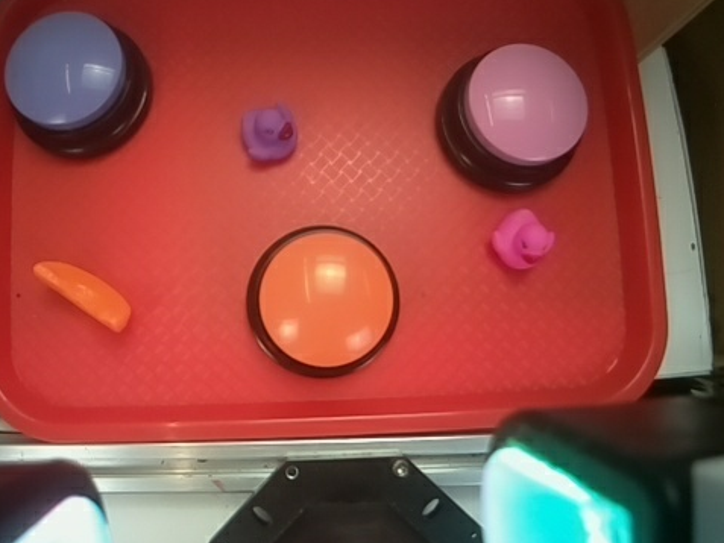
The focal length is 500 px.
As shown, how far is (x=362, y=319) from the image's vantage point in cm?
26.1

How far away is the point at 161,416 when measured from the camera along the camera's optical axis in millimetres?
268

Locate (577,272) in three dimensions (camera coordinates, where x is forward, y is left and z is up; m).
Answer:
(0.315, -0.130, 0.000)

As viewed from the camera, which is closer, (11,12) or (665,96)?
(11,12)

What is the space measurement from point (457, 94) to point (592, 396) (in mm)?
192

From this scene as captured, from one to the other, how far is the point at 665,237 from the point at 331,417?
239mm

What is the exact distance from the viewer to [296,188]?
0.996 ft

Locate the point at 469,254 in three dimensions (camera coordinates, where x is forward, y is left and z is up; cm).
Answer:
(30.9, -6.4, 1.0)

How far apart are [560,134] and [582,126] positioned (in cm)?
1.4

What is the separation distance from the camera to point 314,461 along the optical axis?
10.43 inches

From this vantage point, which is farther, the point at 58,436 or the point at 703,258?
the point at 703,258

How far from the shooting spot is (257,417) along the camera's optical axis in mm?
274

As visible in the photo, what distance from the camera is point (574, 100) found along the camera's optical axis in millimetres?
297

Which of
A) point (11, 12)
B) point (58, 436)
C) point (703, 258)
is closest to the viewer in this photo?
point (58, 436)

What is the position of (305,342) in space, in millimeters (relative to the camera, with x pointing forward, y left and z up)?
(256, 28, -36)

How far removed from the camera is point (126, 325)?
0.280 metres

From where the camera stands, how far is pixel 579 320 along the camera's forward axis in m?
0.311

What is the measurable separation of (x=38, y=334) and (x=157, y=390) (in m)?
0.080

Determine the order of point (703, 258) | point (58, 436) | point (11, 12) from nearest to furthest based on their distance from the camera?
1. point (58, 436)
2. point (11, 12)
3. point (703, 258)

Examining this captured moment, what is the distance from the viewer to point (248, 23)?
0.316 meters

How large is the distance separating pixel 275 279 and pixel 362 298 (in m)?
0.046

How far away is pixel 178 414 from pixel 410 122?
0.734ft
